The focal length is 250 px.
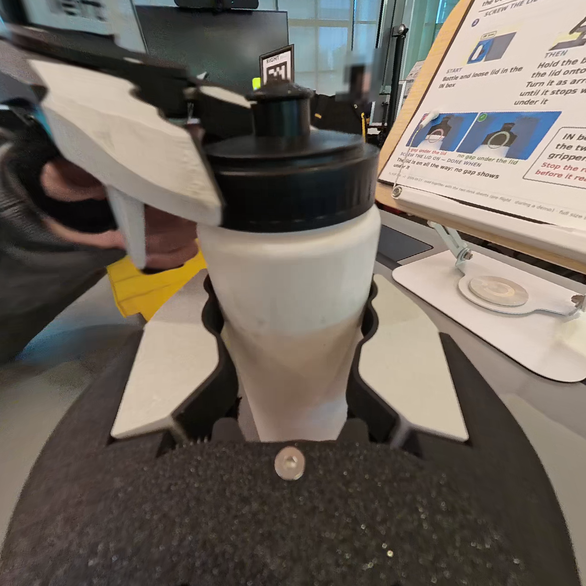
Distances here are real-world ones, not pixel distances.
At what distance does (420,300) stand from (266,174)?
322 mm

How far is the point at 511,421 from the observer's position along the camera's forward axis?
6.1 cm

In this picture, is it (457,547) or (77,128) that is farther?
(77,128)

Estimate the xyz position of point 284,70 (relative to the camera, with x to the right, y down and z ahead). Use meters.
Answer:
(-0.050, -1.369, 1.509)

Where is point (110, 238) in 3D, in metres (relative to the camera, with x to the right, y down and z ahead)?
(-0.110, -0.033, 0.147)

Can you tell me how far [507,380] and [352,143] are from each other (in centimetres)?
27.2

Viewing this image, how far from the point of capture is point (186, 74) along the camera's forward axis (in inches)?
5.03

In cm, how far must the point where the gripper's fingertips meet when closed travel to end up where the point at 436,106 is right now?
28.2

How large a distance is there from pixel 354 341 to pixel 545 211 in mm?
200

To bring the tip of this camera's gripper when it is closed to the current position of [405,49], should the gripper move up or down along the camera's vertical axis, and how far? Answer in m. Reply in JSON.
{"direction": "up", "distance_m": 4.550}

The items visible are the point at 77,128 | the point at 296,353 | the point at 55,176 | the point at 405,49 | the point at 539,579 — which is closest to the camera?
the point at 539,579

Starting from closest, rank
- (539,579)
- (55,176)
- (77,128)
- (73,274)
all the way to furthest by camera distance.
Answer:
(539,579) < (77,128) < (55,176) < (73,274)

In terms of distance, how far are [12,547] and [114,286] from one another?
284 millimetres

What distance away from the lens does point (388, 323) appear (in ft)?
0.297

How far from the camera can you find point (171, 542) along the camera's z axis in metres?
0.040

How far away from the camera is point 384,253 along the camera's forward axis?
0.437 m

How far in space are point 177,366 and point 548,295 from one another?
42.2 cm

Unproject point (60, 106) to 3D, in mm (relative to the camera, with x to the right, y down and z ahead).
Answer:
(-60, -48, 63)

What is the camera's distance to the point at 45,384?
0.859ft

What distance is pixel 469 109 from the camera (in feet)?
0.797

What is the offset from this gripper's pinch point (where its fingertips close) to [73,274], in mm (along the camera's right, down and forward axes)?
(-169, -4, 47)

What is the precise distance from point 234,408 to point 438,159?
1.060ft

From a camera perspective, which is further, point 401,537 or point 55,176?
point 55,176

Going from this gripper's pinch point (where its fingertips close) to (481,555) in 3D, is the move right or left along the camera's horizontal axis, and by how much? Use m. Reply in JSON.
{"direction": "right", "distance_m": 0.030}

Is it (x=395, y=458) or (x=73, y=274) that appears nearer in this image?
(x=395, y=458)

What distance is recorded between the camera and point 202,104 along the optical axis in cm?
12.1

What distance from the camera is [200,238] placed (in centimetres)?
8.5
